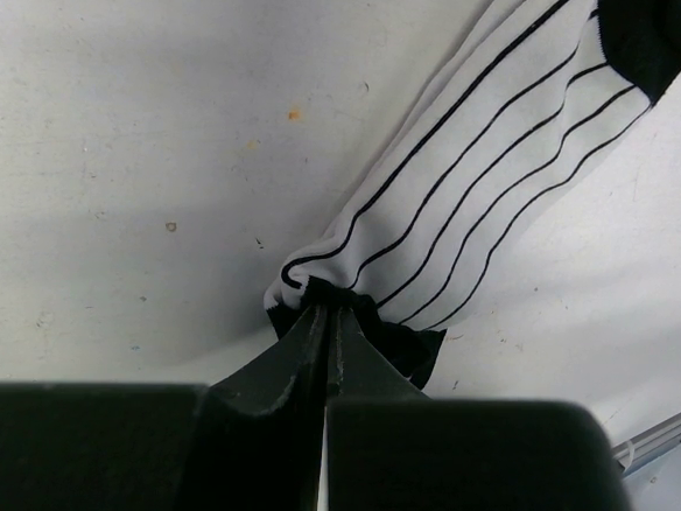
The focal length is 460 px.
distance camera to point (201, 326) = 0.14 m
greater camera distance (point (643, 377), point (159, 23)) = Point (643, 377)
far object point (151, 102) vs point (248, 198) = Point (248, 198)
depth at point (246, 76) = 0.11 m
